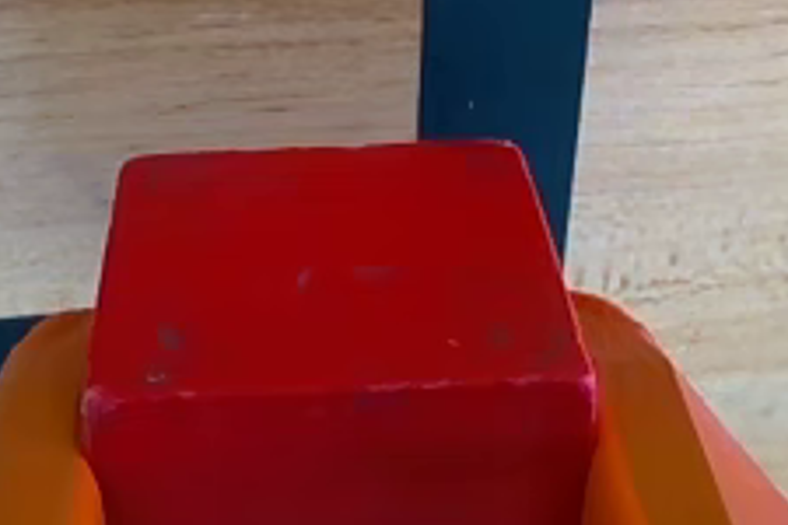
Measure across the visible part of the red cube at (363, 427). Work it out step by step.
True size ≈ 4.0 cm
Edges: (82, 439), (600, 417)
Apparent size = √((600 − 82)² + (439 − 417)²) = 518 px
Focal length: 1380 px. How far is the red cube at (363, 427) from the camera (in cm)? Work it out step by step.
Depth = focal length × true size / apparent size = 1380 × 4.0 / 518 = 10.7 cm
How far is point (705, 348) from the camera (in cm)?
18.8
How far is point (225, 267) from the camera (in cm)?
11.9
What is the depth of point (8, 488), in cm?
10.6
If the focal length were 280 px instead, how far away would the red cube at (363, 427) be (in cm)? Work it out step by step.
Depth = focal length × true size / apparent size = 280 × 4.0 / 518 = 2.2 cm
